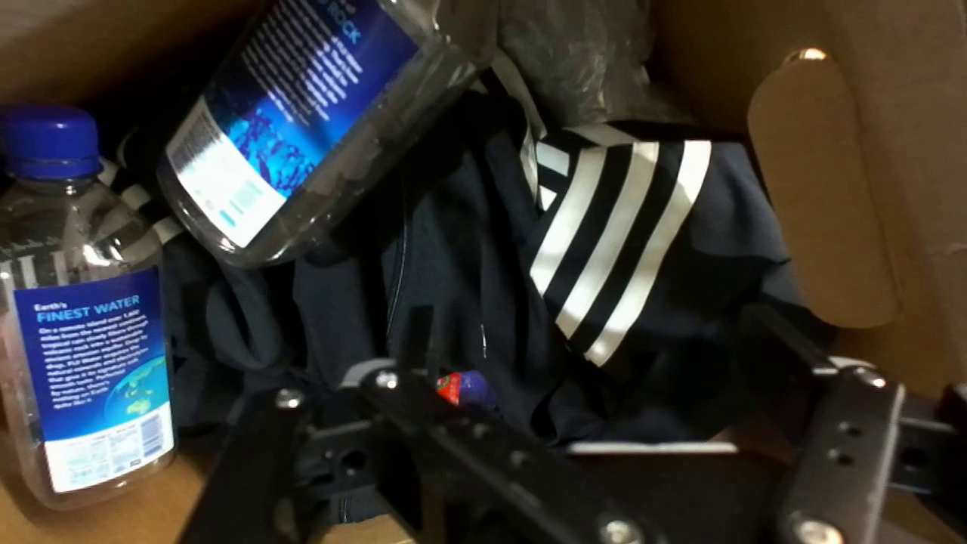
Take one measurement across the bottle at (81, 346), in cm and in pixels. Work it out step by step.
Actual size ≈ 17.6 cm
Edge pixels: (65, 107), (93, 502)
Size in the image = √((93 - 65)² + (502 - 107)²) = 396 px
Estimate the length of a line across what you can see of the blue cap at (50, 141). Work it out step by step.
Actual size ≈ 2.8 cm
Edge pixels: (50, 105), (50, 180)
Size in the image = 180 - 105 = 75 px
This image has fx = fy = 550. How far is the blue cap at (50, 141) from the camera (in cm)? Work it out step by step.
Distance = focal length × actual size / size in the image = 550 × 2.8 / 75 = 20.5 cm
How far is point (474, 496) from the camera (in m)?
0.086
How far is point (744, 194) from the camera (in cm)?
21.2
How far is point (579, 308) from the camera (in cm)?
23.0
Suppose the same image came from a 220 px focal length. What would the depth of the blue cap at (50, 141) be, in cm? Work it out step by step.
Distance = focal length × actual size / size in the image = 220 × 2.8 / 75 = 8.2 cm
